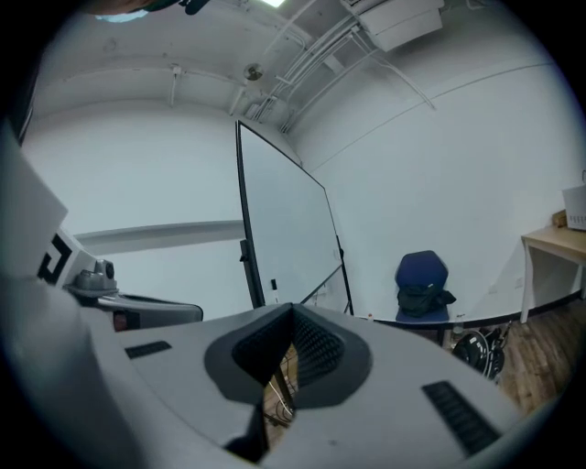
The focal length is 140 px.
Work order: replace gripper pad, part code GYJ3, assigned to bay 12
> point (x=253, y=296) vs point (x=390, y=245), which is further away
point (x=390, y=245)
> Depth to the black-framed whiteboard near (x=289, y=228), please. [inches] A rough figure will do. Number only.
27
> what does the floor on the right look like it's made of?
It looks like wood or wood-effect planks.
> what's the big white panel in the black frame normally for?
It's a whiteboard, used for writing and drawing with dry-erase markers.
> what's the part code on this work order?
The part code is GYJ3.
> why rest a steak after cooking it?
Resting lets the juices settle back into the meat so less runs out when you cut it.
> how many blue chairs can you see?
Just one.
